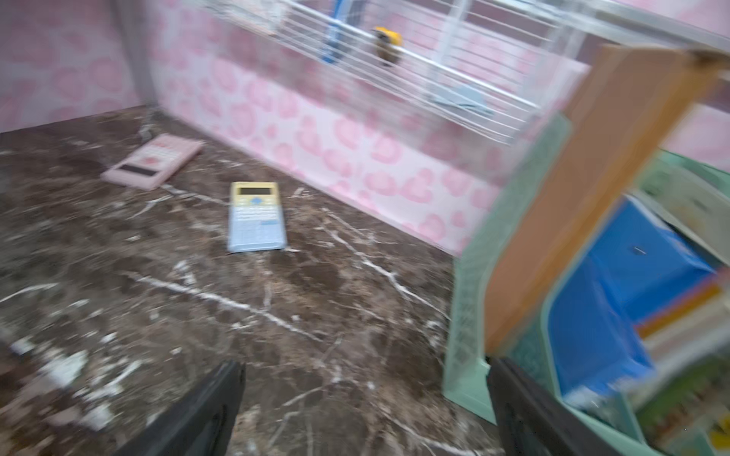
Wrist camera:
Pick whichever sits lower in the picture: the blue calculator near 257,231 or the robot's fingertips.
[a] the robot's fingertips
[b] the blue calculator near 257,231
[a] the robot's fingertips

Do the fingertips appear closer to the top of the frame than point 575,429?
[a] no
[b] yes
[b] yes

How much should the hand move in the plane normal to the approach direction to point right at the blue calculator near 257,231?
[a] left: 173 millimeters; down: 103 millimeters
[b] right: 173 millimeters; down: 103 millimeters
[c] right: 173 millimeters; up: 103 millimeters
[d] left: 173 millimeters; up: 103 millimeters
[a] left: 173 millimeters; down: 103 millimeters

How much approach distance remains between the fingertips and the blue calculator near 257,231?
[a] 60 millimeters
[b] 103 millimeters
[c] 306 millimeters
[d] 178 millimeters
[c] 306 millimeters

